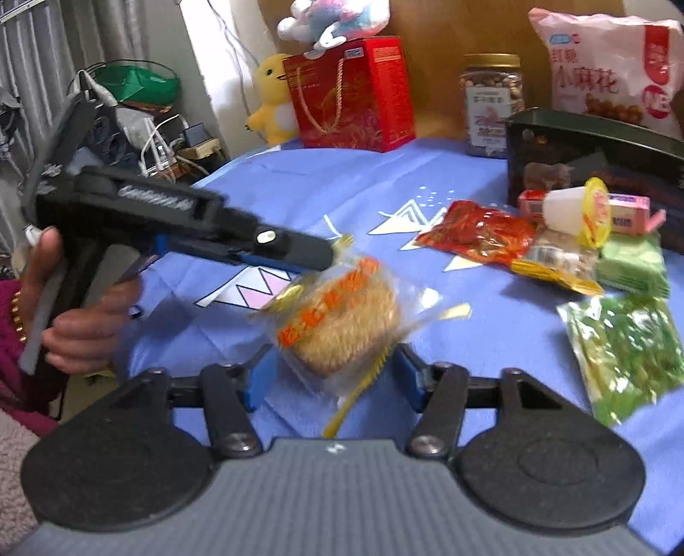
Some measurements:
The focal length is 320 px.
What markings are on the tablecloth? The blue tablecloth has white triangle shapes printed on it, some with pink inside.
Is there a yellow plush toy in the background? Yes, there is.
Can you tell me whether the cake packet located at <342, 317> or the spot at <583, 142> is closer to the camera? the cake packet located at <342, 317>
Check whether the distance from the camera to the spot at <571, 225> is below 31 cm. yes
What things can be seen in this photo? There are wrapped snacks, a jar, a pink snack bag, a black box, a red gift bag, plush toys and a hand holding a second gripper device.
